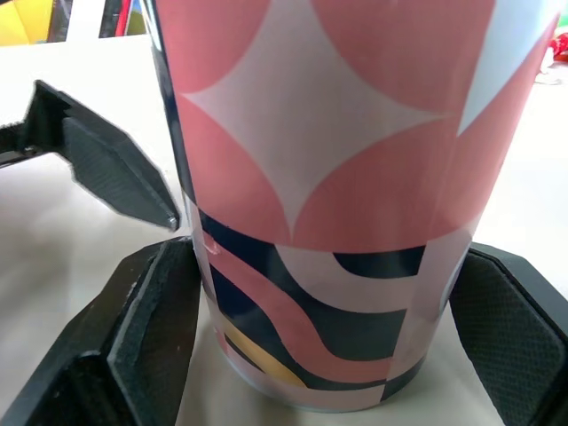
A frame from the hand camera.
| closer to viewer the surface at <395, 396> vs the surface at <125, 198> | surface at <395, 396> |
| direct distance the surface at <142, 256>–the surface at <31, 140> (centimetres) | 9.1 |
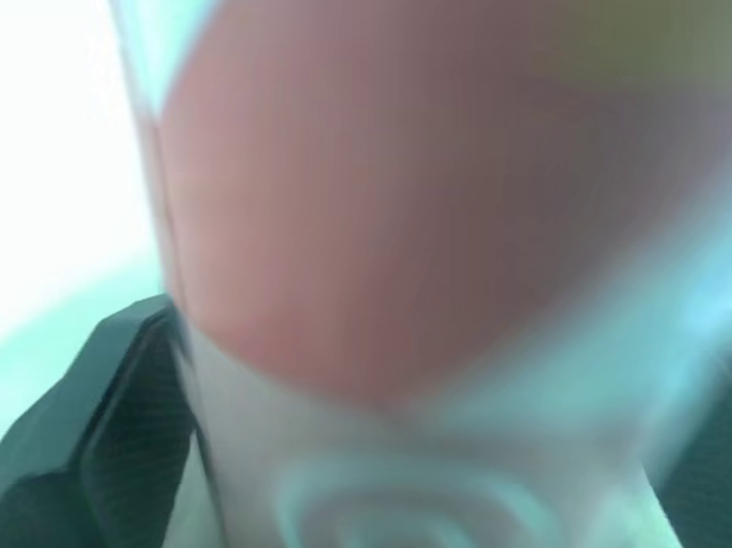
| direct distance the surface at <244, 181>–the surface at <462, 374> (centimetres) | 3.3 |
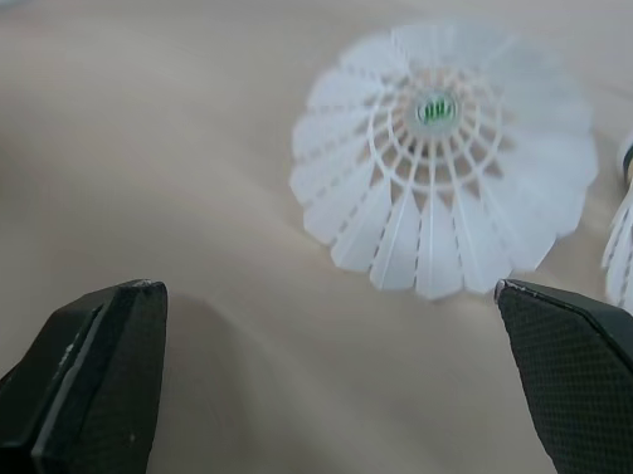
| direct distance the surface at <277, 436>–the surface at <452, 81> (centimetres) | 11.1 |
